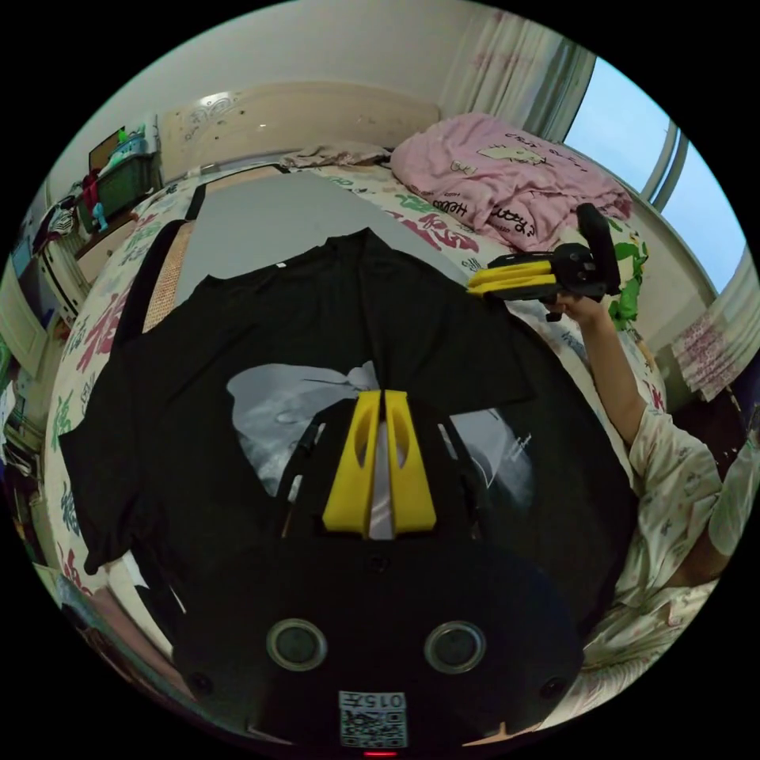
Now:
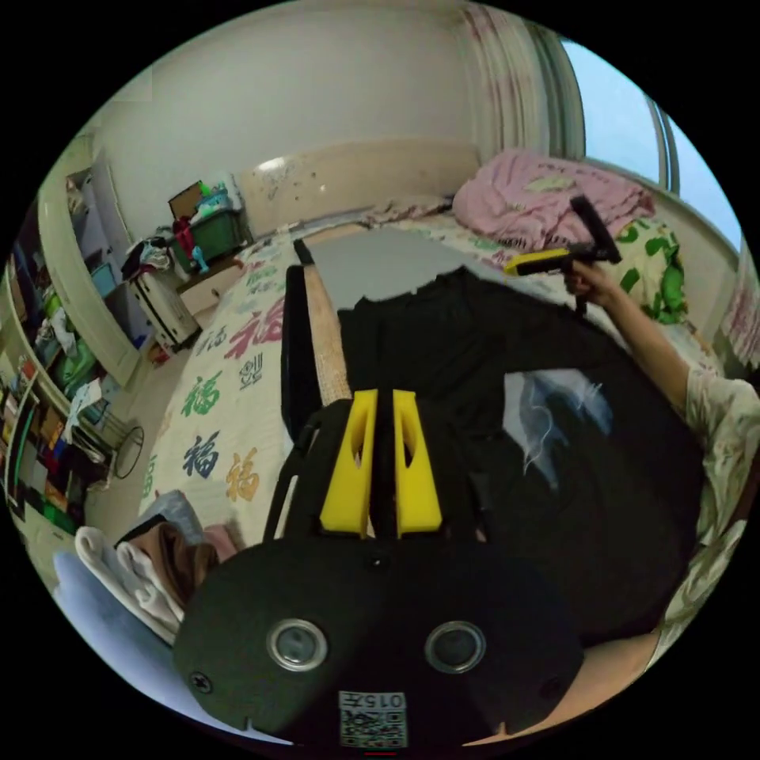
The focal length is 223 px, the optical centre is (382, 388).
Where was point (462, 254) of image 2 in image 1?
[380, 212]
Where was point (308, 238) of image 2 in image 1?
[213, 183]
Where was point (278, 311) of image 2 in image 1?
[125, 298]
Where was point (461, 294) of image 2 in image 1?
[353, 269]
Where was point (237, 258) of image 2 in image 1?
[135, 211]
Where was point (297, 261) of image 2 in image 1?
[182, 215]
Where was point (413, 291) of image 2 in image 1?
[280, 264]
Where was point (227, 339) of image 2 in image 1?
[84, 337]
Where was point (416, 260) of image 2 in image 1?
[314, 215]
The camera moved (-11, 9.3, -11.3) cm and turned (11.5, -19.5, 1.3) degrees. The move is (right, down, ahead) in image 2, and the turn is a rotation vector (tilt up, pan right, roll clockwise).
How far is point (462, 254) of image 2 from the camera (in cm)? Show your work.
Same point in image 1: (380, 212)
Lens distortion: too large to triangulate
Depth ≈ 63.5 cm
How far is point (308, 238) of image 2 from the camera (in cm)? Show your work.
Same point in image 1: (213, 183)
Lens distortion: too large to triangulate
Depth ≈ 110.2 cm
